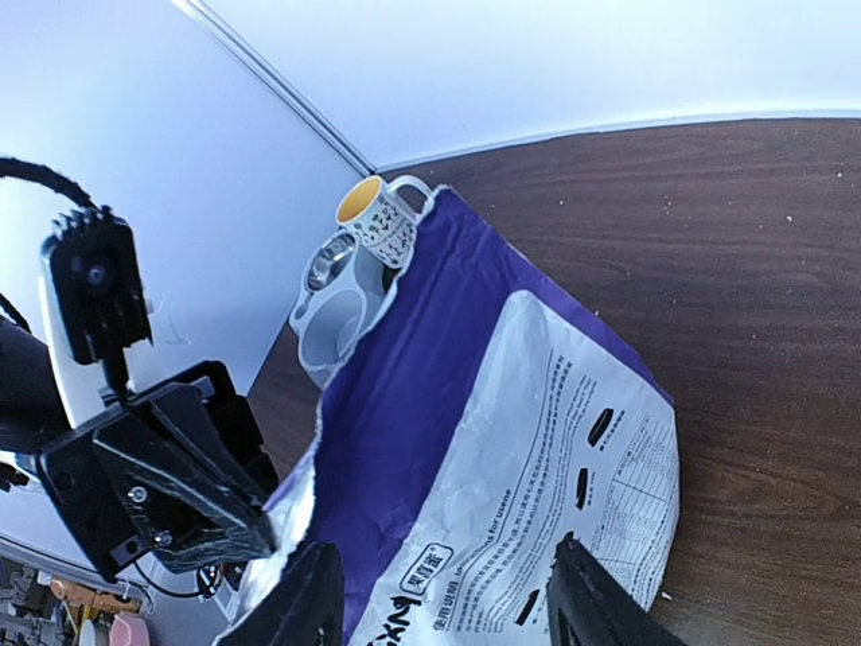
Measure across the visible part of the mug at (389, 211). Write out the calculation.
Physical span ≈ 12.2 cm
Opposite edges: (362, 245), (417, 177)
Span in the image = sqrt((417 - 362)^2 + (245 - 177)^2) = 87 px
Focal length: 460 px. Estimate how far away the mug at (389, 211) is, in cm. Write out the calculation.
Distance = focal length * physical span / span in the image = 460 * 12.2 / 87 = 64.5 cm
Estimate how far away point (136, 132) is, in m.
0.632
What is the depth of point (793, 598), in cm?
20.8
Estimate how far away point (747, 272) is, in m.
0.355
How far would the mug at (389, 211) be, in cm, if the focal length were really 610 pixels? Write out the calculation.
Distance = focal length * physical span / span in the image = 610 * 12.2 / 87 = 85.5 cm
